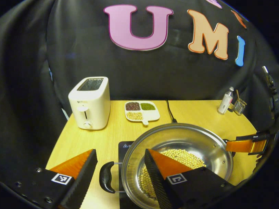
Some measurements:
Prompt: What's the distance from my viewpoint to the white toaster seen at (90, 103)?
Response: 31.5cm.

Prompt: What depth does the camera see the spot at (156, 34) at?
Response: 38.6cm.

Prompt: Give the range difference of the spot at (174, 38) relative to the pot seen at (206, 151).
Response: 16.0cm.

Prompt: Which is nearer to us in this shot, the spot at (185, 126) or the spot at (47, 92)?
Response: The spot at (185, 126).

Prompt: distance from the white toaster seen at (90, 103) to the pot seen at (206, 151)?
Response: 39.0cm.

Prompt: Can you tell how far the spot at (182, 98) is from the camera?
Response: 63.8cm.

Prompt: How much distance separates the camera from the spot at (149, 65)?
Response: 48.5cm.

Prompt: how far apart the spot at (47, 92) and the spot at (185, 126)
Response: 63.0cm.

